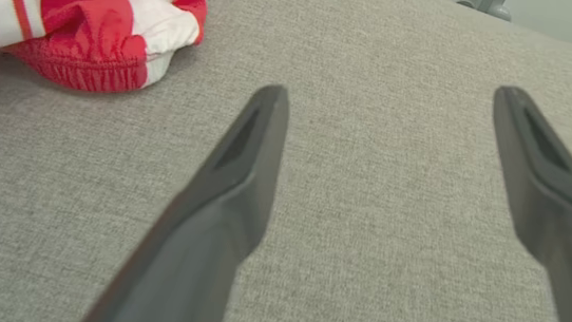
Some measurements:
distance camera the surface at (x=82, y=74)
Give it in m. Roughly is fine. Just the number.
0.23
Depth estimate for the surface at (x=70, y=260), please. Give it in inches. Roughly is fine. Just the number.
8
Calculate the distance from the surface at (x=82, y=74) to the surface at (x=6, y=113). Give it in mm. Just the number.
32
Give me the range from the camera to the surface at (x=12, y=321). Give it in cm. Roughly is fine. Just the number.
18
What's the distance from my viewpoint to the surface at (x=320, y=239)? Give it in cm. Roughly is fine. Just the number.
22
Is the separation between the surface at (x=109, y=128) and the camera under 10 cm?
No
